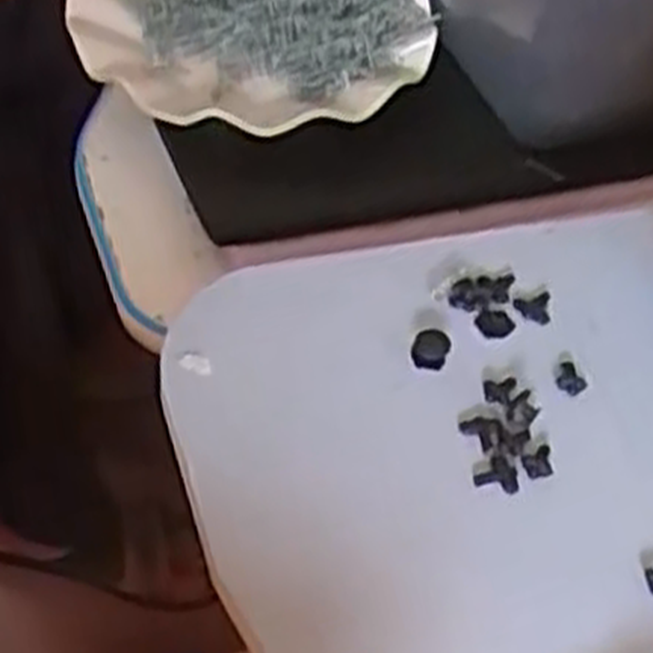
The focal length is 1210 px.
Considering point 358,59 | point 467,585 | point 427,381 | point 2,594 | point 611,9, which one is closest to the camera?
point 467,585

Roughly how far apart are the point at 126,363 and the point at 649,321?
2.396 ft

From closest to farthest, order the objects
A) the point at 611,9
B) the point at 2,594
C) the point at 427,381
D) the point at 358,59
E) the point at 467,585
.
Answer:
the point at 467,585, the point at 427,381, the point at 611,9, the point at 358,59, the point at 2,594

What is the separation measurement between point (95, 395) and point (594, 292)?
0.759m

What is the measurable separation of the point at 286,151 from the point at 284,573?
25.6cm

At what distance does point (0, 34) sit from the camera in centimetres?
70.6

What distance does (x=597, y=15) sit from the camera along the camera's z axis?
55.8cm

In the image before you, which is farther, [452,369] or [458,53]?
[458,53]

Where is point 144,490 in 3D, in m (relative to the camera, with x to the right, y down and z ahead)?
(-0.191, 0.172, 1.246)

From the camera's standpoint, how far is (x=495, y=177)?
586 millimetres

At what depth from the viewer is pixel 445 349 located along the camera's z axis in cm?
42.9

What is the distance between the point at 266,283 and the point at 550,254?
0.116m

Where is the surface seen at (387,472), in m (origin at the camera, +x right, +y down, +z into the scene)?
(0.020, 0.048, 0.395)

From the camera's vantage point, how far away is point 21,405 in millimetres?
1140

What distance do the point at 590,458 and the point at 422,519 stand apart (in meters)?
0.066

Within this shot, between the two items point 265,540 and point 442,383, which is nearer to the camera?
point 265,540

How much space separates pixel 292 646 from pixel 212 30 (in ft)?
1.247

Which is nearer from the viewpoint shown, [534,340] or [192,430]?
[192,430]

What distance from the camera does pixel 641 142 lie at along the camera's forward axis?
0.591m

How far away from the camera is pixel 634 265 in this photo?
0.472m

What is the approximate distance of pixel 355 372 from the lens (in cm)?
41.9

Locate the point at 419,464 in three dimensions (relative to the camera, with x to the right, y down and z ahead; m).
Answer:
(0.031, 0.046, 0.397)

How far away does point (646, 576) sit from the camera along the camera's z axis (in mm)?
379
